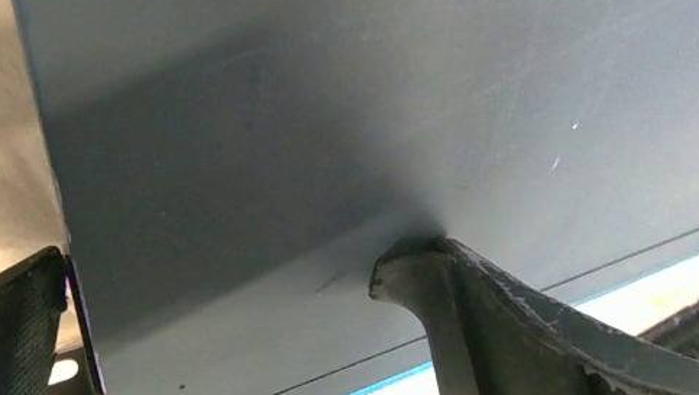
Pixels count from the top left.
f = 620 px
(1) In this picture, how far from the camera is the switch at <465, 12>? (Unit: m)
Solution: Its depth is about 0.119m.
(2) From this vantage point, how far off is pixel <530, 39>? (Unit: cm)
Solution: Depth: 13.2cm.
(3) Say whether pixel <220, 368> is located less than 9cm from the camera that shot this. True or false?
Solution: False
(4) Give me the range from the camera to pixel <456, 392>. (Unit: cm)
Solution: Depth: 12.7cm.
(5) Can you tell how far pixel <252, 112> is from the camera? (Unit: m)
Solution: The depth is 0.112m.
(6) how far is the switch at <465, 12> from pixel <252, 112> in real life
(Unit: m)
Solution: They're about 0.045m apart.
